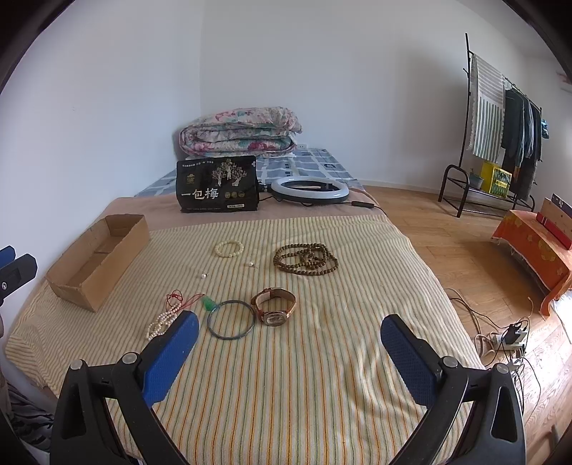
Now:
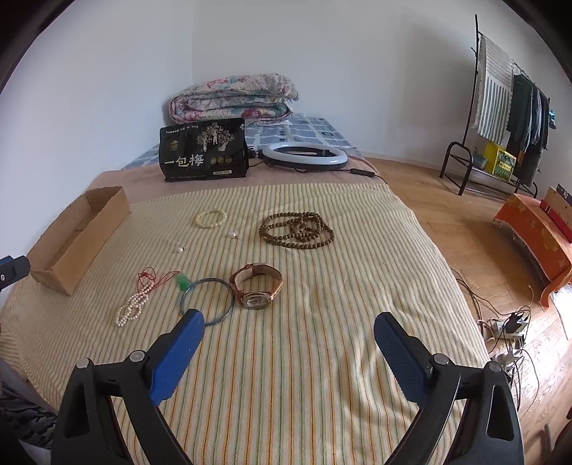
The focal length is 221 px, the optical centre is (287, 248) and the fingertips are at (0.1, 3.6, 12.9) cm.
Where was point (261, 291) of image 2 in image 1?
[279, 310]
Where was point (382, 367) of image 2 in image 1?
[381, 370]
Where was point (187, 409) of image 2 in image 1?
[216, 409]
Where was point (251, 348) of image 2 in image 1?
[271, 357]
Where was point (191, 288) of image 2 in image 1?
[216, 308]
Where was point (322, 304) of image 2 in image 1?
[329, 321]
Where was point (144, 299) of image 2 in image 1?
[173, 318]
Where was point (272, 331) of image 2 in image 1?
[288, 343]
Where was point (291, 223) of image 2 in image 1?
[300, 253]
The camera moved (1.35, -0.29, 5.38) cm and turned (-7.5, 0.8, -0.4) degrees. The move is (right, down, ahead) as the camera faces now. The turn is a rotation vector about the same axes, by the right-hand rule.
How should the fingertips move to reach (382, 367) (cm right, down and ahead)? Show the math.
Same point in image 1: (381, 370)
Lens distortion: too large to triangulate
Depth by eye ≈ 19.2 cm
Right of the camera ≈ 9.9 cm
Down from the camera ≈ 12.5 cm
From the fingertips = (right, down, depth) - fingertips = (9.9, 12.5, 19.2) - (0.1, 3.6, 12.9) = (9.8, 8.9, 6.3) cm
Between the fingers? no
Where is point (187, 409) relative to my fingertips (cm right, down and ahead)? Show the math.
Same point in image 1: (216, 409)
Lens distortion: too large to triangulate
Depth by eye ≈ 15.3 cm
Right of the camera ≈ -9.7 cm
Down from the camera ≈ 15.5 cm
From the fingertips = (right, down, depth) - fingertips = (-9.7, 15.5, 15.3) - (0.1, 3.6, 12.9) = (-9.8, 11.9, 2.4) cm
Between the fingers? no
